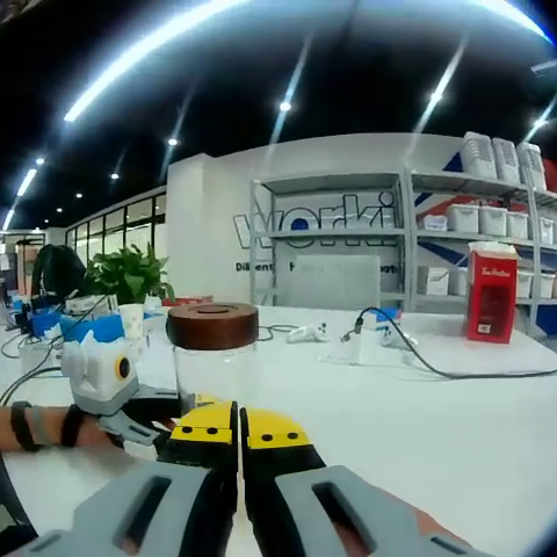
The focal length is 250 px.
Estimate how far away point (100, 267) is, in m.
0.738
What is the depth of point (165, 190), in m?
4.127
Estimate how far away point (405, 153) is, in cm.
204.5
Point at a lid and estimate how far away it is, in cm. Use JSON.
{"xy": [211, 325], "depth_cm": 17.2}
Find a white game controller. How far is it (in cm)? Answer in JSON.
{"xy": [310, 333], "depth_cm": 64.6}
